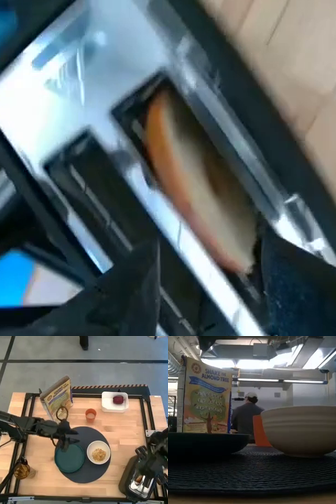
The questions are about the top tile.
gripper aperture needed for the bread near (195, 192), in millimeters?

Maybe 32 mm.

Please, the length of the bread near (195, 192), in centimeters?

About 9 cm, I think.

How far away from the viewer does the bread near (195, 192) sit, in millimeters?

Looks like 170 mm.

